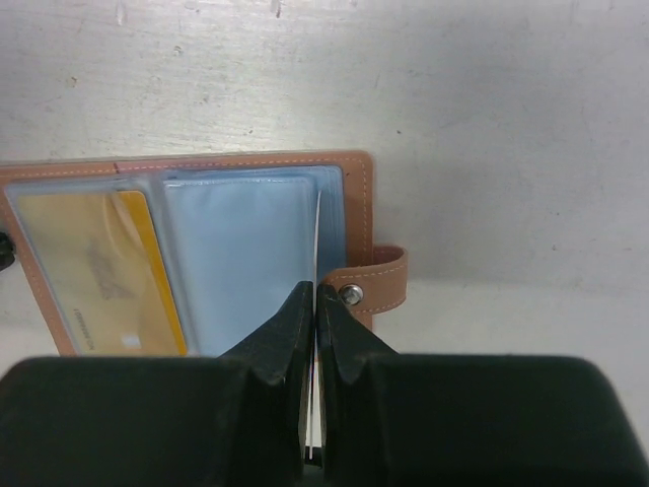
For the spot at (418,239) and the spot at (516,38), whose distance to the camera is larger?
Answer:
the spot at (418,239)
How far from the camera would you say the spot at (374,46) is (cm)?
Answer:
~13.4 cm
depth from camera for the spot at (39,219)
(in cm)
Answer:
~16.5 cm
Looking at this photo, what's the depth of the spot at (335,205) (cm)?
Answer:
~15.6 cm
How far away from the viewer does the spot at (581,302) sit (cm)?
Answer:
~17.6 cm
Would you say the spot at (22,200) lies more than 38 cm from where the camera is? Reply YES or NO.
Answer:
NO
